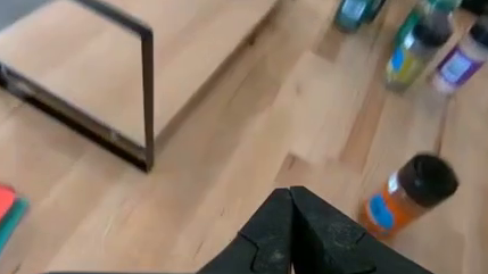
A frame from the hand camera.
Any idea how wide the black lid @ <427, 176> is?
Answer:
Roughly 4.5cm.
